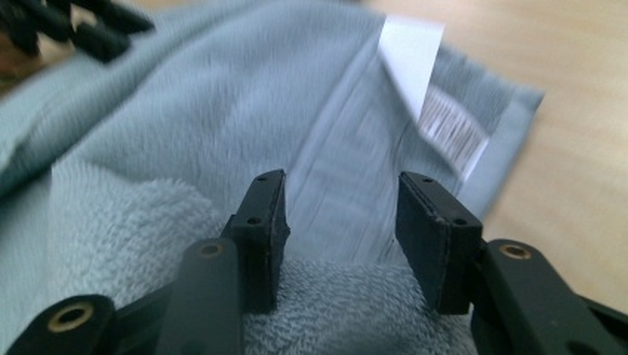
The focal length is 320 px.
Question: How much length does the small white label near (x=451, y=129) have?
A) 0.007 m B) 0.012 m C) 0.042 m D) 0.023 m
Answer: C

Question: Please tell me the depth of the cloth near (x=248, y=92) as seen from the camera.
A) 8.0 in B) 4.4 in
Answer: A

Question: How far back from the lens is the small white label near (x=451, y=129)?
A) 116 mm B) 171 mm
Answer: B

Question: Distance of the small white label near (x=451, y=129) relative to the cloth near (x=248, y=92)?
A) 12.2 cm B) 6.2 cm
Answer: A

